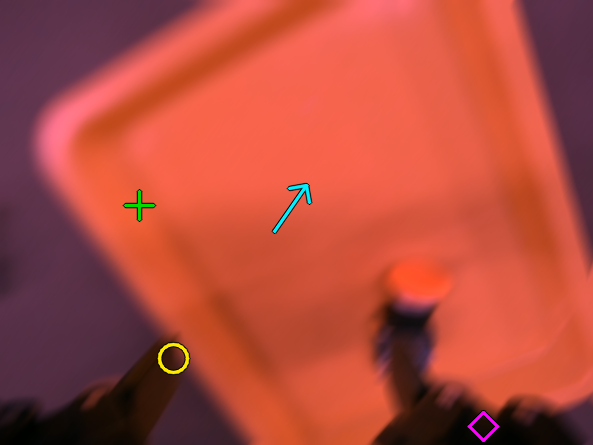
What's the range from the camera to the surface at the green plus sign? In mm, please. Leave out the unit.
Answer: 239
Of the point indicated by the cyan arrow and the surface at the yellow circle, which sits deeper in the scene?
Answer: point indicated by the cyan arrow
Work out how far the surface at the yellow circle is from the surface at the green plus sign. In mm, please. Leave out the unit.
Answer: 127
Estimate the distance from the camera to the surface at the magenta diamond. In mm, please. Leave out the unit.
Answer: 98
